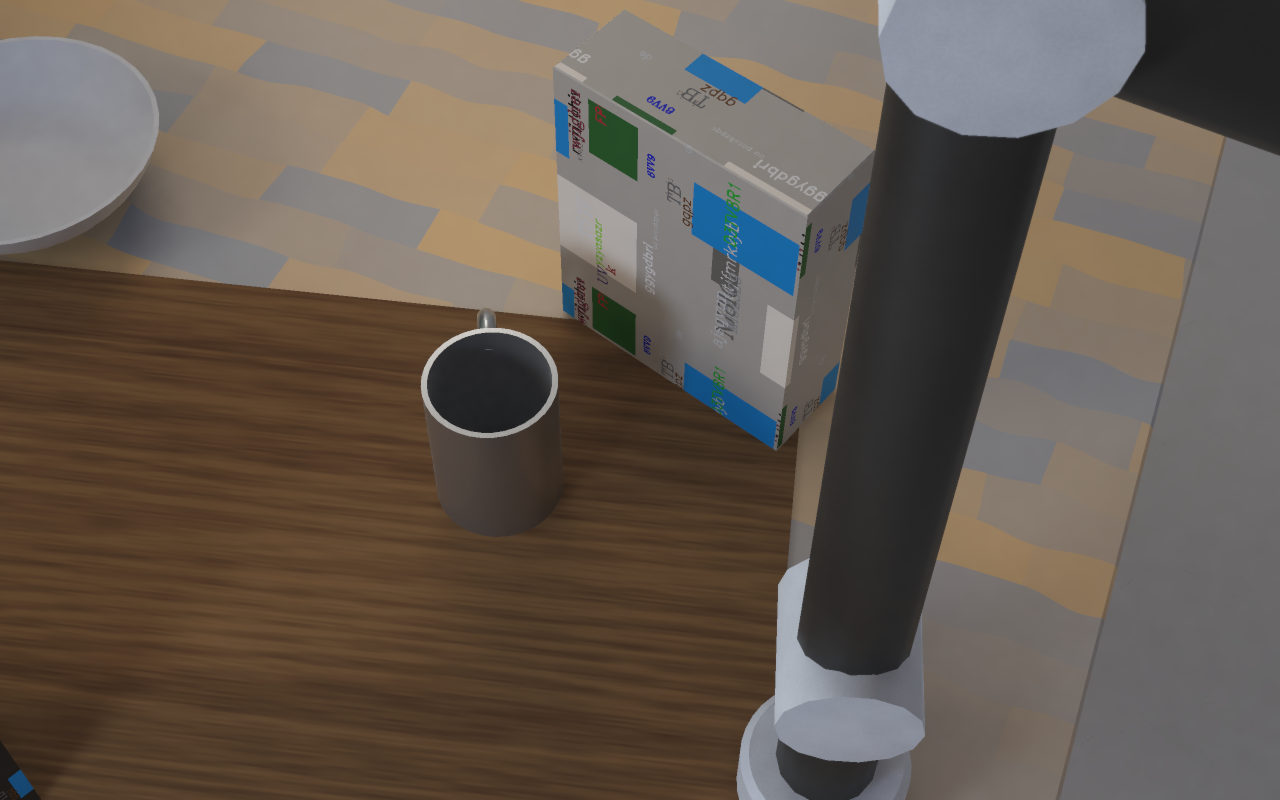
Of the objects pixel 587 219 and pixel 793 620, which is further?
pixel 587 219

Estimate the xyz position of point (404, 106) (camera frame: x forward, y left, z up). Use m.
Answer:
(1.094, 0.151, 0.188)

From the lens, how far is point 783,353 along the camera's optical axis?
2.854 feet

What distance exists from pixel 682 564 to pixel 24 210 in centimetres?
46.4

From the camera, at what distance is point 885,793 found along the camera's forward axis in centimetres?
78.5

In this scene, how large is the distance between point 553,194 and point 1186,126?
0.408 meters

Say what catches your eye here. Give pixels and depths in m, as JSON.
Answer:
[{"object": "box", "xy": [706, 224], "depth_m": 0.841}]

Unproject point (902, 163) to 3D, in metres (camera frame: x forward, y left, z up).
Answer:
(0.455, -0.070, 0.063)

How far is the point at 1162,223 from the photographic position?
104.2cm

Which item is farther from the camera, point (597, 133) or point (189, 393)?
point (189, 393)

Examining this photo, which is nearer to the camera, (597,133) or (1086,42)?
(1086,42)

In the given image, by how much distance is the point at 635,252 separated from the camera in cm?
90.1

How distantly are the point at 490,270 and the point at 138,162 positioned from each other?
0.225m

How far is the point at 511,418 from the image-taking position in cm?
92.9

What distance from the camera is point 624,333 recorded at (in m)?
0.964

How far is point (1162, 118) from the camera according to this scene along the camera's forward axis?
109.5cm

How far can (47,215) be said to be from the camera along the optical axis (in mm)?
1030

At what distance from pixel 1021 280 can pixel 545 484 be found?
325 millimetres
